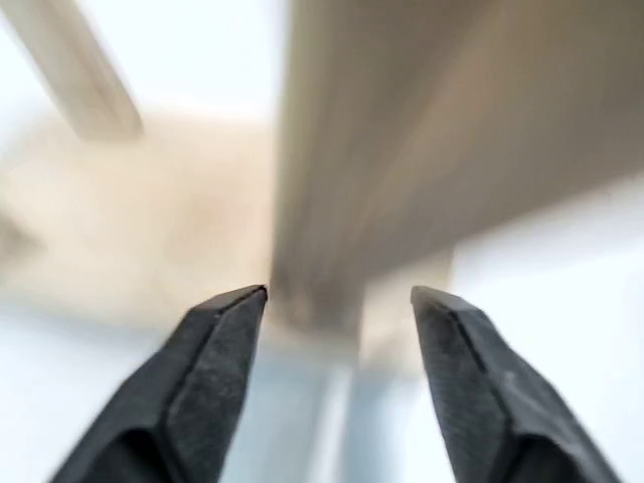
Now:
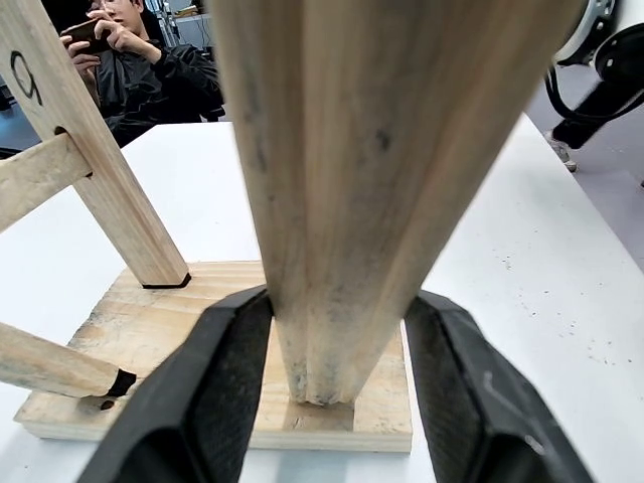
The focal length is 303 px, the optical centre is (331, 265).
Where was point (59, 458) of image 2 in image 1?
out of view
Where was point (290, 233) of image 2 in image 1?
moved
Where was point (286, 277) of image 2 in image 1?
moved
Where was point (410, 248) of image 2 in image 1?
moved
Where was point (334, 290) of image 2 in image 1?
moved
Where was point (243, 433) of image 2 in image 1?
on the gripper
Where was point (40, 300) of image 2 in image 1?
out of view
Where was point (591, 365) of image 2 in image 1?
out of view
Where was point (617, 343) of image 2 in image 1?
out of view
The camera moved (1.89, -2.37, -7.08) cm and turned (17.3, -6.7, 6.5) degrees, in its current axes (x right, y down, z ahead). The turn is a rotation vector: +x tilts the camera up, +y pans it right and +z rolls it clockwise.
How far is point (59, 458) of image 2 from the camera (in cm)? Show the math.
Match in image 1: out of view, so can't triangulate
Depth by eye ≈ 17.7 cm
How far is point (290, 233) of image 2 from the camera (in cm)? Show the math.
Match in image 1: it moved, so can't triangulate
Depth by eye ≈ 6.4 cm
